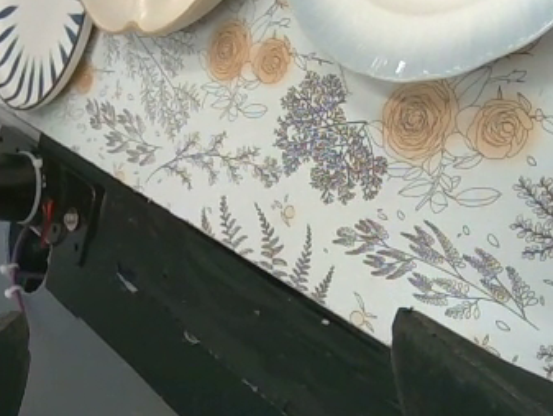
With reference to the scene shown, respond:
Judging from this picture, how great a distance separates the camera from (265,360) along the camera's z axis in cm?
37.8

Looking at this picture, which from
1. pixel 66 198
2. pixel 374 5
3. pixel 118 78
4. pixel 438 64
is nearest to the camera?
pixel 438 64

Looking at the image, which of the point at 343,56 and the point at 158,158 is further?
the point at 158,158

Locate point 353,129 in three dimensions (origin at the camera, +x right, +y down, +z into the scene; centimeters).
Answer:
(3.9, -4.0, 34.2)

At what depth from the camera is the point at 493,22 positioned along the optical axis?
0.851 feet

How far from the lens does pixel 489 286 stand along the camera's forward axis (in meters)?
0.288

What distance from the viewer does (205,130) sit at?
1.385 ft

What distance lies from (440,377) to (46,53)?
1.740 ft

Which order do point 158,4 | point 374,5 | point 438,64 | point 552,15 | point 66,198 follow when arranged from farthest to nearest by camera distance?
point 66,198 → point 158,4 → point 374,5 → point 438,64 → point 552,15

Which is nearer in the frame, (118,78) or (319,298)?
(319,298)

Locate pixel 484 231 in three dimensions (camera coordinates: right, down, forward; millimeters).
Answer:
(91, 10, 292)

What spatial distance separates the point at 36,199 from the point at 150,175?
0.148 metres

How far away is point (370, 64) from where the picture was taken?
0.293 metres

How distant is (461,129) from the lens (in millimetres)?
302

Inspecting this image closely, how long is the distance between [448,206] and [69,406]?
37.9 cm

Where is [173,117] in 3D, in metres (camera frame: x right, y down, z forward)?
(-0.072, -0.062, 0.446)

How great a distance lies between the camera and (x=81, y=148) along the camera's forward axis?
0.528m

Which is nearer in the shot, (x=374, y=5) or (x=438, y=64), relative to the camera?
(x=438, y=64)

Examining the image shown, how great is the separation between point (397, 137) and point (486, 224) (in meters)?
0.062

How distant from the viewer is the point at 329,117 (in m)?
0.354

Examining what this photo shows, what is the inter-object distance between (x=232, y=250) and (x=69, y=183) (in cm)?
19.8

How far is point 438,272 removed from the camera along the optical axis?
1.002 feet

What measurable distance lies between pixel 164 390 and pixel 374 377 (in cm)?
17.3
